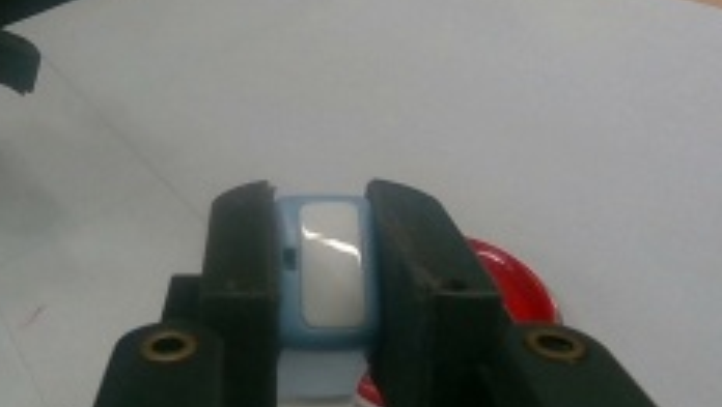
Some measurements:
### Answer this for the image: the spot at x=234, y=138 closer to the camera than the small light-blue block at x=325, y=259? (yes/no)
no

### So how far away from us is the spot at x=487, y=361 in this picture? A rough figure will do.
The range from the camera to the spot at x=487, y=361 is 8 centimetres.

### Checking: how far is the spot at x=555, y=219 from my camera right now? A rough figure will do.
The spot at x=555, y=219 lies at roughly 28 centimetres from the camera.

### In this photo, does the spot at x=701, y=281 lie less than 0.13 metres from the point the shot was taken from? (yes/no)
no

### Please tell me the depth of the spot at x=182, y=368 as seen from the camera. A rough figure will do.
The spot at x=182, y=368 lies at roughly 7 centimetres from the camera.

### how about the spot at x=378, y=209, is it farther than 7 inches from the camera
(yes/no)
no

